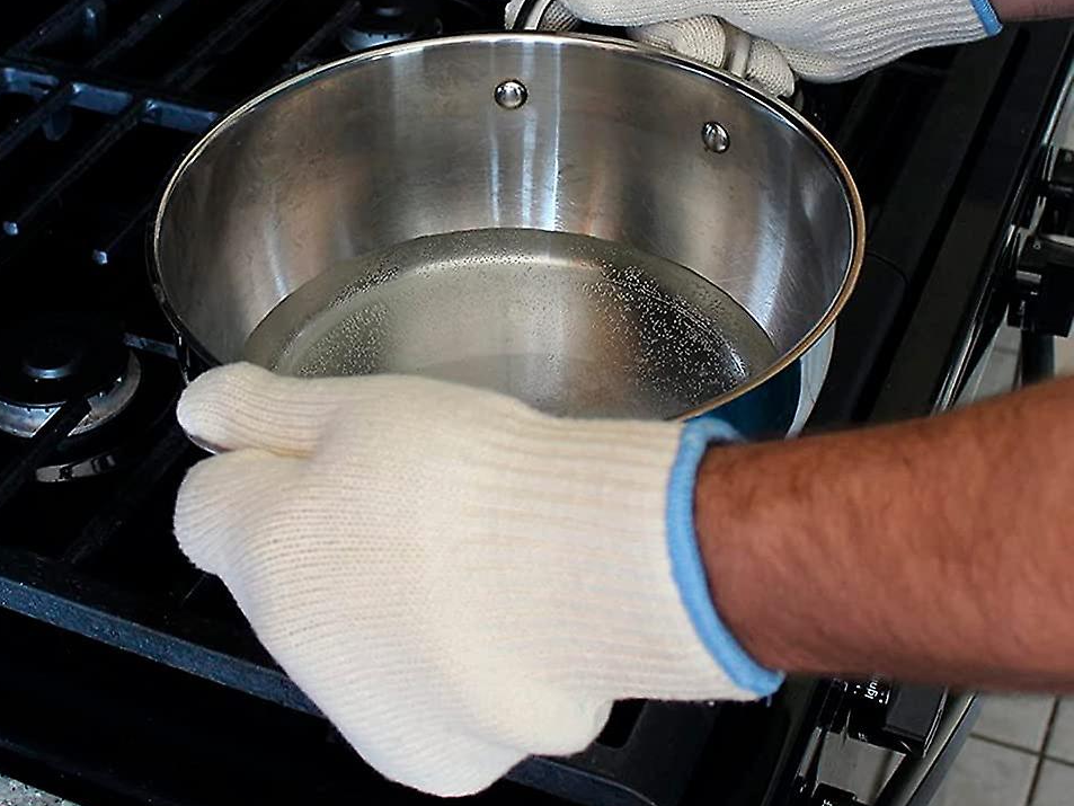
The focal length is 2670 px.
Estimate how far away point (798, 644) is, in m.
0.77
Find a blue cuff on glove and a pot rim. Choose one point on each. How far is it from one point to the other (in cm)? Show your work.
Blue cuff on glove: at (693, 558), depth ~ 77.6 cm
Pot rim: at (547, 41), depth ~ 105.4 cm
Difference in the image plane ~ 17.0 cm
Depth difference = 105.4 - 77.6 = 27.8 cm
Distance = sqrt(difference in the image plane**2 + depth difference**2) = sqrt(17.0**2 + 27.8**2) = 32.6 cm
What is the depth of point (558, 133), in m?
1.08
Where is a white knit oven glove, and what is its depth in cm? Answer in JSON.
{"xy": [456, 565], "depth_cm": 79.9}
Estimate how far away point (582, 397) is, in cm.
100.2
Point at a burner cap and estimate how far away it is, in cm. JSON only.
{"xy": [59, 373], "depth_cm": 95.9}
